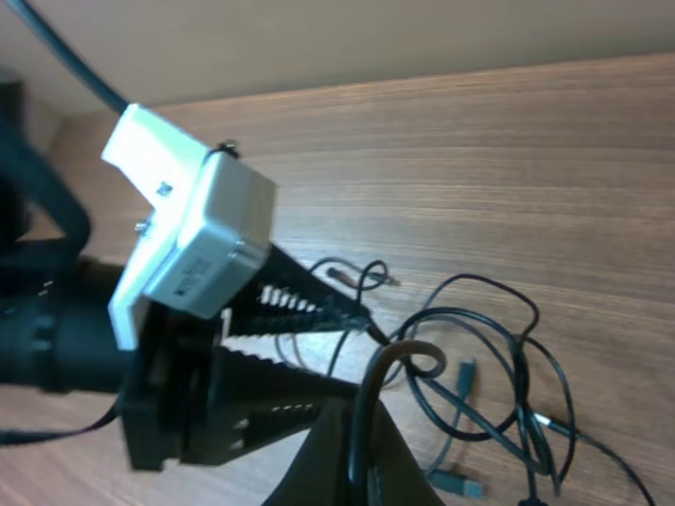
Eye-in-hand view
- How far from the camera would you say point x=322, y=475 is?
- 6.2 cm
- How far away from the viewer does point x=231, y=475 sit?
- 44.0 cm
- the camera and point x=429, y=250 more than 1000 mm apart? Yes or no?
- No
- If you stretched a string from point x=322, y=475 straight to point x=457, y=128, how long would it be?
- 45.2 cm
